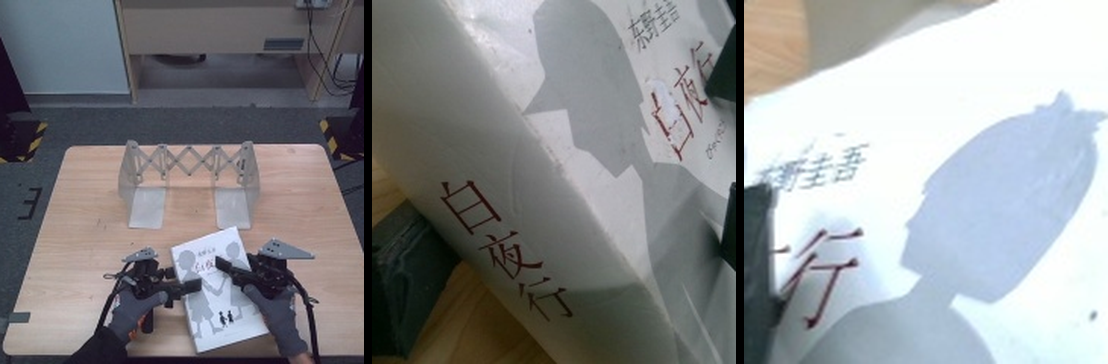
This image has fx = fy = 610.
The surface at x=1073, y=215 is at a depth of 9.0 centimetres.
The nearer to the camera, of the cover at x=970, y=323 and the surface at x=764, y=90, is the cover at x=970, y=323.
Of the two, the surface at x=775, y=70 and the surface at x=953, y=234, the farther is the surface at x=775, y=70.
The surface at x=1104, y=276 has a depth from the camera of 8.2 centimetres.
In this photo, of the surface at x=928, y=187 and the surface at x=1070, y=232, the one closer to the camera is the surface at x=1070, y=232.
